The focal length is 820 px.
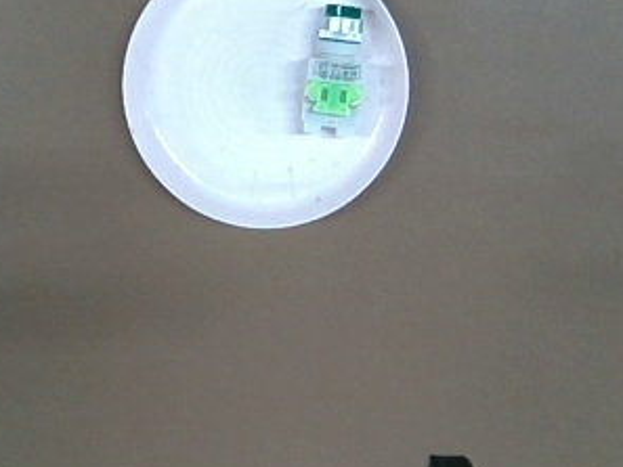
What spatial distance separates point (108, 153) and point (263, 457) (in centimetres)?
24.5

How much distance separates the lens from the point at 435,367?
1.930 ft

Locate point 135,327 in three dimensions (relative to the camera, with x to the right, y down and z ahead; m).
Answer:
(-0.125, 0.066, 0.570)

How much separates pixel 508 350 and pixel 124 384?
271mm

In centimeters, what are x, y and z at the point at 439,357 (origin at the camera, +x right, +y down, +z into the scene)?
(8.8, 8.5, 58.6)

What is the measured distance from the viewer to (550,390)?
59.7 centimetres

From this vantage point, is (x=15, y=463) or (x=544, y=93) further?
(x=15, y=463)

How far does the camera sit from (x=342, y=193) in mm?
546

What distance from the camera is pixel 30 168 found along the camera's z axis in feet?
1.765

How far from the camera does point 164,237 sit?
55.5 cm

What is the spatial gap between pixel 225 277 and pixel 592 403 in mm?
274

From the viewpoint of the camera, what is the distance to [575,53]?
0.539 meters

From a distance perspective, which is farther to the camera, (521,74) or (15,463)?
(15,463)

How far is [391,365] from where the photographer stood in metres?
0.586

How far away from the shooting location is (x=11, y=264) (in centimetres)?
55.4

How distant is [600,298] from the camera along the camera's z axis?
58.2 cm

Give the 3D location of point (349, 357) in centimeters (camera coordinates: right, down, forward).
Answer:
(2.5, 8.6, 58.3)

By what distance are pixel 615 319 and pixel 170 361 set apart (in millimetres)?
311

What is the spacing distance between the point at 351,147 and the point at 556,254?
6.31 inches

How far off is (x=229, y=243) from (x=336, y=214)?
76mm
